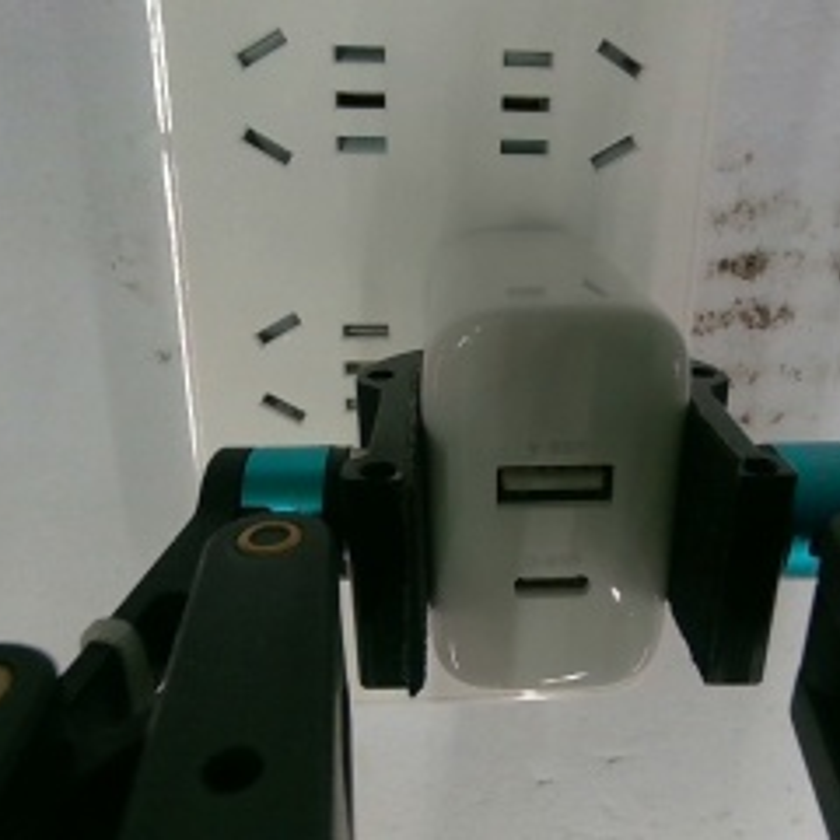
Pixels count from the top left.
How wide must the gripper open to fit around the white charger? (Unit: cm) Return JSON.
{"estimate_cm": 3.1}
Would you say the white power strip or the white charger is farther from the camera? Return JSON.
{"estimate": "white power strip"}
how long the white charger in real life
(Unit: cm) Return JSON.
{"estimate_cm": 7.0}
